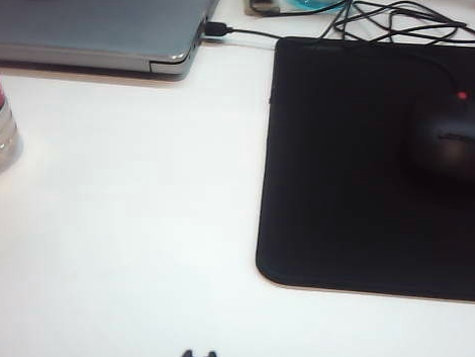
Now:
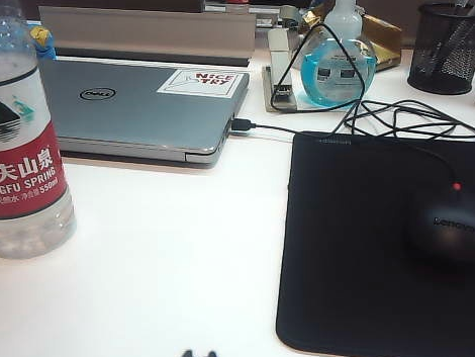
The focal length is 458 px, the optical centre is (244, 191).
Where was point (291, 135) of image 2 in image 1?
[274, 40]
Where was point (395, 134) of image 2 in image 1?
[391, 38]
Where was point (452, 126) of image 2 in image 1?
[454, 30]
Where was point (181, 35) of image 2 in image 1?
out of view
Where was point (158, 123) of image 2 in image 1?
[117, 27]
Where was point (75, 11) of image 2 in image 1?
out of view
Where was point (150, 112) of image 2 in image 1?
[108, 14]
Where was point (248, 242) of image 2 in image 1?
[224, 163]
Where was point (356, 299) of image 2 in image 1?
[347, 226]
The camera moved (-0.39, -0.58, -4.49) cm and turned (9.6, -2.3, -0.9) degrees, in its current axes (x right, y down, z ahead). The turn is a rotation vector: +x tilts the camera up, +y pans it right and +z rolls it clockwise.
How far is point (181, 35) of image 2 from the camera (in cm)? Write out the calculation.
Same point in image 1: out of view, so can't triangulate
Depth ≈ 77.1 cm
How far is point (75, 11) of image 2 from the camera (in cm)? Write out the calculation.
Same point in image 1: out of view, so can't triangulate
Depth ≈ 78.2 cm
